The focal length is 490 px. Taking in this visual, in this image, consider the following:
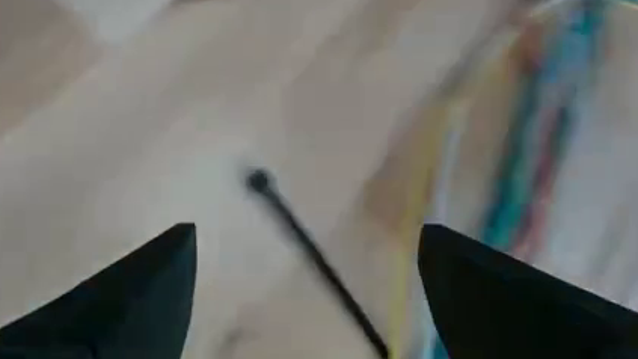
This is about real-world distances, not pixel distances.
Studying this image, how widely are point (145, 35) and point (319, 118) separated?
6.1 centimetres

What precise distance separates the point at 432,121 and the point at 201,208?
0.308 ft

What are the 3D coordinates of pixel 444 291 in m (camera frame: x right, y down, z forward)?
(0.023, 0.021, 0.097)

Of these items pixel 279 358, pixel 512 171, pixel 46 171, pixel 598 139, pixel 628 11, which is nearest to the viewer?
pixel 46 171

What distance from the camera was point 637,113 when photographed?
0.247 m

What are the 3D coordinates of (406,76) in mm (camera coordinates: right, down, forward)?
(32, -38, 184)

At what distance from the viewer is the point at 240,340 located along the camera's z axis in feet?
0.468

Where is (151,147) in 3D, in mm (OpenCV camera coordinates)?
(-48, -9, 136)

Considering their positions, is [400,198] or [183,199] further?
[400,198]

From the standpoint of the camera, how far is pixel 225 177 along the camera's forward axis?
0.146m

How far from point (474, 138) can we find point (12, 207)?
0.160 metres

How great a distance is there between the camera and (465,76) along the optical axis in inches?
7.77

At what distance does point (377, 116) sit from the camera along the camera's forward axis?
0.175 m

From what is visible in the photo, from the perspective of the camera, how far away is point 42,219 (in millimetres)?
121

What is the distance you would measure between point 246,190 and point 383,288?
58mm

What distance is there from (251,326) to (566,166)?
0.153 m

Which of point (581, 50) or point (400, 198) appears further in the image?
point (581, 50)

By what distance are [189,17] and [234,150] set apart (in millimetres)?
43

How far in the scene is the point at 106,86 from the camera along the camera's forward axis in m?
0.132

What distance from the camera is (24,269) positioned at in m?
0.118

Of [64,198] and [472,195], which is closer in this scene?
[64,198]

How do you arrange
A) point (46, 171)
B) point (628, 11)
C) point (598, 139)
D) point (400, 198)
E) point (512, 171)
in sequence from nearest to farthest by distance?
point (46, 171), point (400, 198), point (512, 171), point (598, 139), point (628, 11)

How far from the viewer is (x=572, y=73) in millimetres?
228
